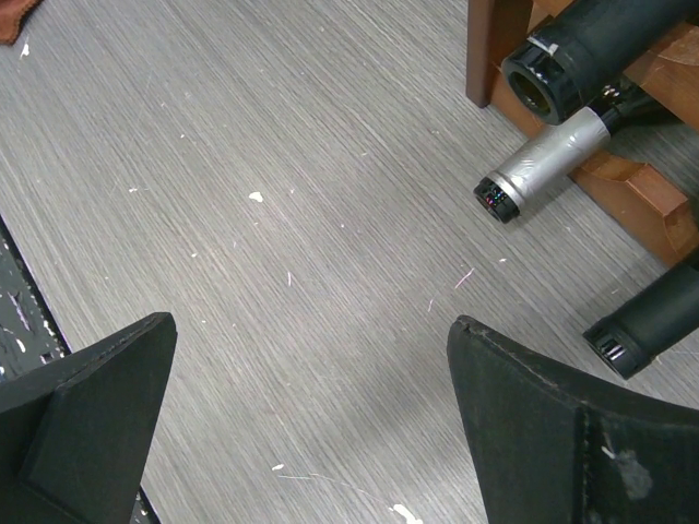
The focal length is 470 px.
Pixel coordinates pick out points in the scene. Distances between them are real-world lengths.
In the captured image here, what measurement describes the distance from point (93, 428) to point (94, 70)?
39.0 centimetres

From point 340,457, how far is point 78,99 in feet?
1.17

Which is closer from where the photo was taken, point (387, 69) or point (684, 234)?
point (684, 234)

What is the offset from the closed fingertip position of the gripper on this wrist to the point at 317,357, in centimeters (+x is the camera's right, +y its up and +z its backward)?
(-0.8, -4.3, -16.1)

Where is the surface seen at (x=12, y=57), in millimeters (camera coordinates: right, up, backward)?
(-310, 189, -411)

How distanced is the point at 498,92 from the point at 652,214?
0.11 metres

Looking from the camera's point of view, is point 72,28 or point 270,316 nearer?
point 270,316

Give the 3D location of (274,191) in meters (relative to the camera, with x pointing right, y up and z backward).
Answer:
(-0.053, 0.050, -0.334)

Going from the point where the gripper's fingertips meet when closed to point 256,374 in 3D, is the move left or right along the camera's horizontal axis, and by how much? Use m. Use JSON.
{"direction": "left", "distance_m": 0.050}

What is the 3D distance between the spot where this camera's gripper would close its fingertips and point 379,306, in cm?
16.1

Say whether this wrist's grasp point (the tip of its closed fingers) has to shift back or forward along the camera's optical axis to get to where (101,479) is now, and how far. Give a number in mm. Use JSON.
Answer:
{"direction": "back", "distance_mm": 52}

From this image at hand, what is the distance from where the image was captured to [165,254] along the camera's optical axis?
1.134 ft

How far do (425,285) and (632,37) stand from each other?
0.581ft

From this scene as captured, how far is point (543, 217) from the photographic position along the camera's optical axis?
29.2 cm

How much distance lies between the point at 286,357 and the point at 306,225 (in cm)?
9.1

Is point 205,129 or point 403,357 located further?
point 205,129

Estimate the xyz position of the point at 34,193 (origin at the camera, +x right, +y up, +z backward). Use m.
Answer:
(-0.268, 0.058, -0.383)

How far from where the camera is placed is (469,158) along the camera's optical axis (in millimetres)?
307

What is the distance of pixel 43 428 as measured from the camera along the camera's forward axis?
7.6 centimetres

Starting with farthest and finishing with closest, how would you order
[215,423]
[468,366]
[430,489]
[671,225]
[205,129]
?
[205,129] → [215,423] → [430,489] → [671,225] → [468,366]

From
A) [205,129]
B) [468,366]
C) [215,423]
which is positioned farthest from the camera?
[205,129]

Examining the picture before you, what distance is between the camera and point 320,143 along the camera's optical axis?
1.086 ft

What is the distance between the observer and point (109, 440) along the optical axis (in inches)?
3.96

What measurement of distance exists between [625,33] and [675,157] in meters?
0.17

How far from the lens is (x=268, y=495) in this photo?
0.30 m

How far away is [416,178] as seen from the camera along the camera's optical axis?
1.025 ft

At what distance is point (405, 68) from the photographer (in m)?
0.33
